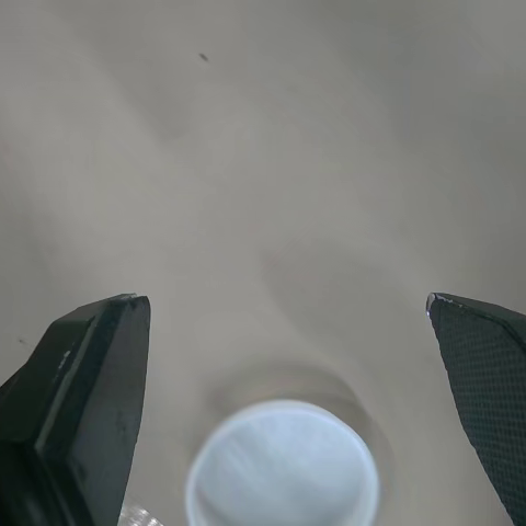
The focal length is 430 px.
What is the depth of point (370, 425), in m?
0.158
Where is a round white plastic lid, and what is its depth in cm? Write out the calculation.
Location: (283, 466)
Edges: (193, 462), (375, 462)
Apparent size = 375 − 193 = 182 px
True size ≈ 6.8 cm
Depth = focal length × true size ÷ apparent size = 430 × 6.8 ÷ 182 = 16.1 cm
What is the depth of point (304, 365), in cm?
15.6
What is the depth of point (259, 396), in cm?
15.8
